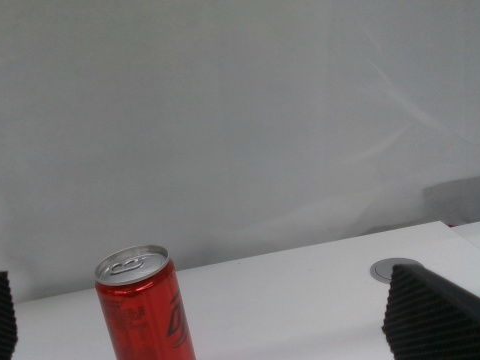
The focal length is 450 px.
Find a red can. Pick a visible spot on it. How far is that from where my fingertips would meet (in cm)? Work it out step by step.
Where the fingertips would meet: at (207, 304), depth: about 11.9 cm
Red can: at (136, 284), depth: about 29.3 cm
Ahead = object depth - fingertip depth = 29.3 - 11.9 = 17.4 cm
Right of the fingertips: about -3.5 cm
Down from the fingertips: about 3.4 cm
Straight-line distance = sqrt(ahead^2 + right^2 + down^2) = sqrt(17.4^2 + (-3.5)^2 + 3.4^2) = 18.1 cm
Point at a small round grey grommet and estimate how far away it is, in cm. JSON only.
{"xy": [382, 266], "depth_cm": 52.8}
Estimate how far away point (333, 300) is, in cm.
48.2
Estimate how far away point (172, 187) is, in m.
0.61
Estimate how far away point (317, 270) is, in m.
0.55
